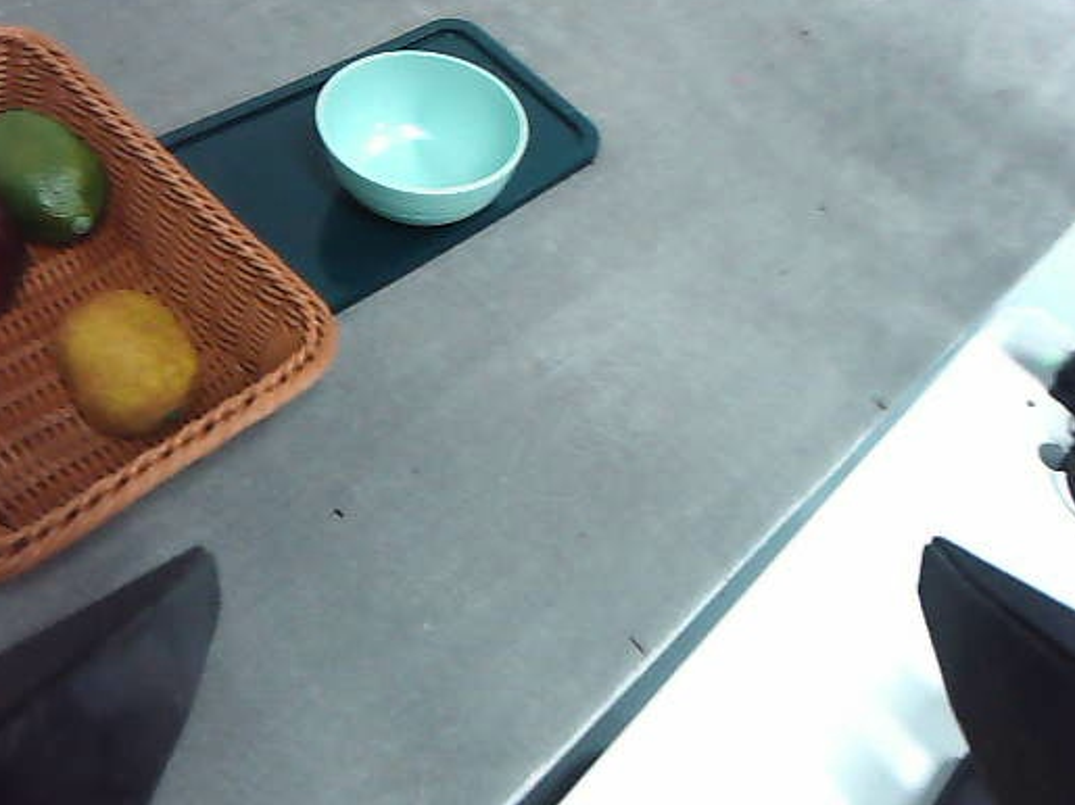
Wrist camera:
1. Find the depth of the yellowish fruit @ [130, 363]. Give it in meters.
Close to 0.426 meters.
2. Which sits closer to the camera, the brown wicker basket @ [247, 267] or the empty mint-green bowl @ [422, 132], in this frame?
The brown wicker basket, by the look of it.
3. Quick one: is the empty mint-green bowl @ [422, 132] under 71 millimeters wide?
No.
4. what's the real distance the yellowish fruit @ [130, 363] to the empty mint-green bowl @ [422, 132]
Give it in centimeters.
Around 25.5 centimeters.
